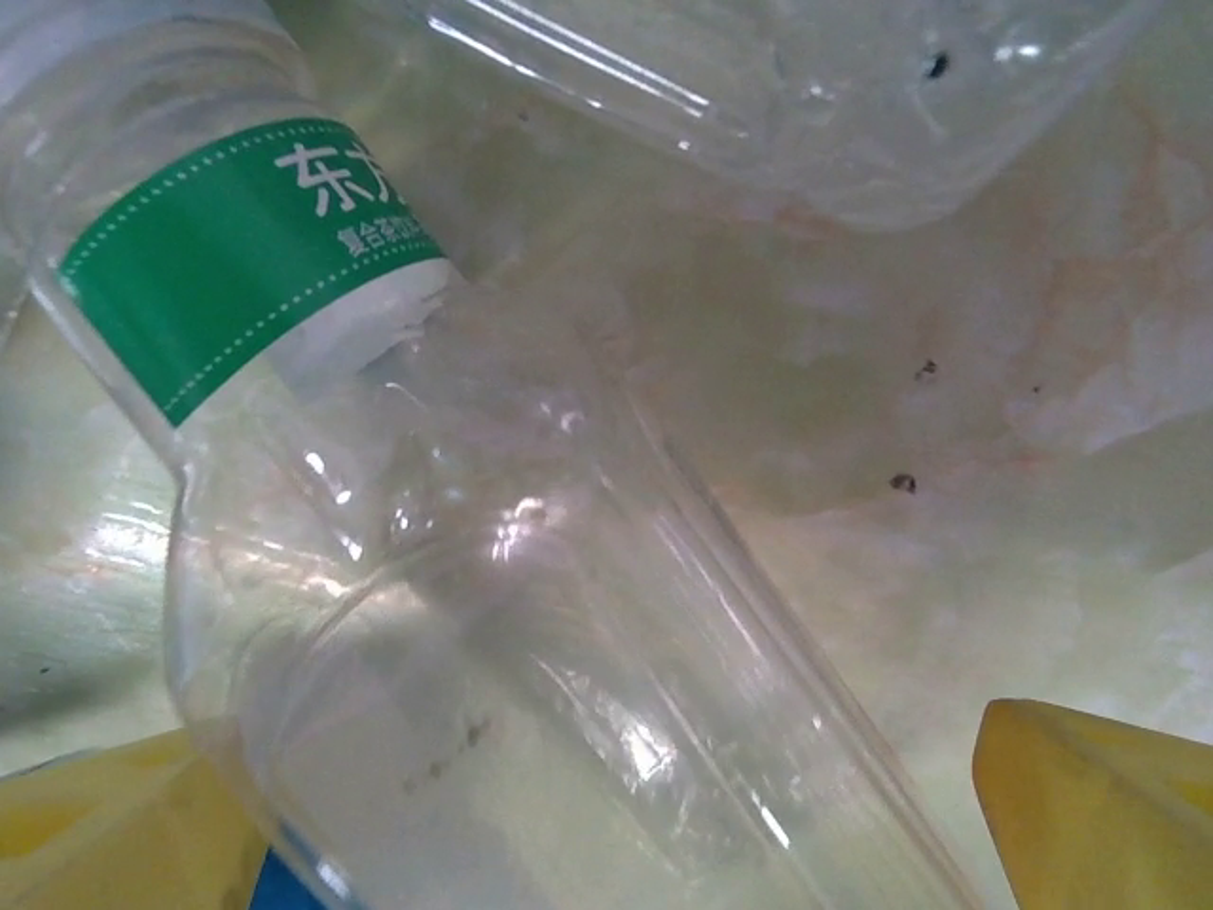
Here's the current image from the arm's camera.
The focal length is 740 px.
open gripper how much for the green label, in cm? 1.8cm
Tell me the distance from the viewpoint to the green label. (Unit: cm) 7.1cm
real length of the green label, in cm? 3.3cm
